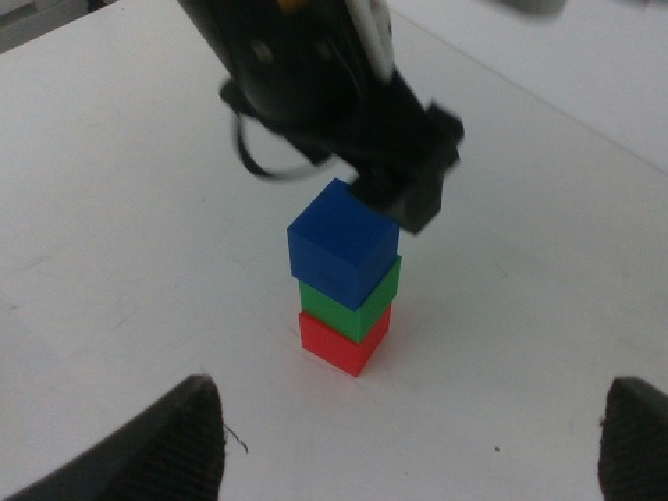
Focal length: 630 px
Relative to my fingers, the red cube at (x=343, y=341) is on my left.
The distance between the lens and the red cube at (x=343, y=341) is 442 millimeters.
